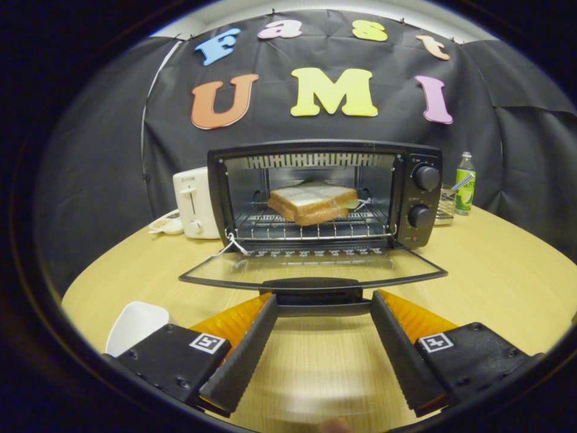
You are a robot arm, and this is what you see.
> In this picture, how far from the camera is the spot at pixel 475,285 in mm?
153 mm
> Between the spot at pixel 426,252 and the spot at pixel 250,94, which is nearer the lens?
The spot at pixel 426,252
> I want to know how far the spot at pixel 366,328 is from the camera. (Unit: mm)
147 mm
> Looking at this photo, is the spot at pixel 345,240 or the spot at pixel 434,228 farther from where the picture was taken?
The spot at pixel 434,228
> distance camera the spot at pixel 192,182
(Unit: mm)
329 mm
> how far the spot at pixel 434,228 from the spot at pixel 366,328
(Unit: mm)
323 mm
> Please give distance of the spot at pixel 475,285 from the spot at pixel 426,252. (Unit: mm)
112 mm
